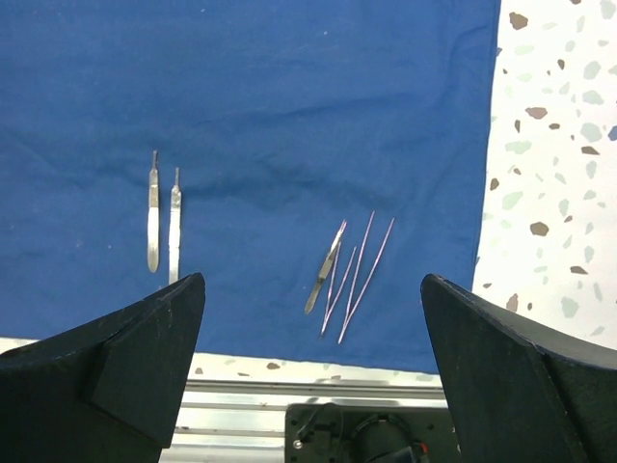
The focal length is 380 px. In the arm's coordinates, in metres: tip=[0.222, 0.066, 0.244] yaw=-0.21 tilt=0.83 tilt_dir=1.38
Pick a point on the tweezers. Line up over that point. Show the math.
Tweezers: pixel (322, 275)
Spot straight below the gripper: (321, 245)
Error right in the picture ≈ 0.001 m
Error up in the picture ≈ -0.029 m
Picture right, in the arm's axes = (cos(yaw), sin(yaw)) = (cos(-0.21), sin(-0.21)) = (0.978, -0.208)
Picture up, in the arm's axes = (-sin(yaw), cos(yaw)) = (0.208, 0.978)
Move = error right · picture right + error up · picture up = 0.001 · (0.978, -0.208) + (-0.029) · (0.208, 0.978) = (-0.005, -0.029) m
New position = tip + move = (0.222, 0.066) + (-0.005, -0.029) = (0.217, 0.037) m
Length of the move = √((-0.005)² + (-0.029)²) = 0.029 m
Already lined up (within 0.02 m)? 0.029 ≥ 0.02, so no
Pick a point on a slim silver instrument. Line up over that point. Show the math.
Slim silver instrument: pixel (152, 187)
Spot straight below the gripper: (321, 245)
Error right in the picture ≈ -0.166 m
Error up in the picture ≈ 0.058 m
Picture right, in the arm's axes = (cos(yaw), sin(yaw)) = (cos(-0.21), sin(-0.21)) = (0.978, -0.208)
Picture up, in the arm's axes = (-sin(yaw), cos(yaw)) = (0.208, 0.978)
Move = error right · picture right + error up · picture up = -0.166 · (0.978, -0.208) + 0.058 · (0.208, 0.978) = (-0.150, 0.091) m
New position = tip + move = (0.222, 0.066) + (-0.150, 0.091) = (0.072, 0.157) m
Length of the move = √((-0.150)² + 0.091²) = 0.175 m
Already lined up (within 0.02 m)? 0.175 ≥ 0.02, so no
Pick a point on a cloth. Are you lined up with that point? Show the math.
Cloth: pixel (303, 116)
Spot straight below the gripper: (321, 245)
Error right in the picture ≈ -0.017 m
Error up in the picture ≈ 0.125 m
Picture right, in the arm's axes = (cos(yaw), sin(yaw)) = (cos(-0.21), sin(-0.21)) = (0.978, -0.208)
Picture up, in the arm's axes = (-sin(yaw), cos(yaw)) = (0.208, 0.978)
Move = error right · picture right + error up · picture up = -0.017 · (0.978, -0.208) + 0.125 · (0.208, 0.978) = (0.009, 0.126) m
New position = tip + move = (0.222, 0.066) + (0.009, 0.126) = (0.231, 0.192) m
Length of the move = √(0.009² + 0.126²) = 0.126 m
Lined up (within 0.02 m)? 0.126 ≥ 0.02, so no
